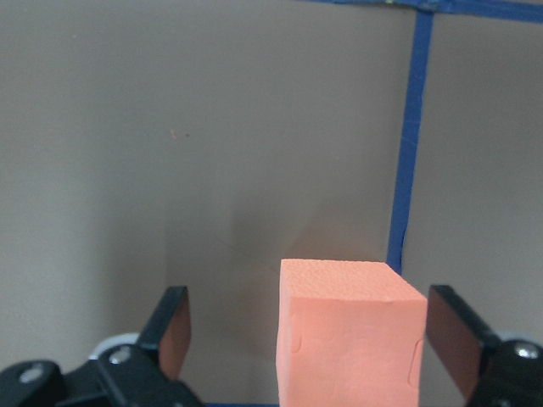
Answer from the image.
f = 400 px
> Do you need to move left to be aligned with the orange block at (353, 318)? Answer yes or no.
no
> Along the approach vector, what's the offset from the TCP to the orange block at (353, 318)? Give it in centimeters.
Close to 1.0 cm.
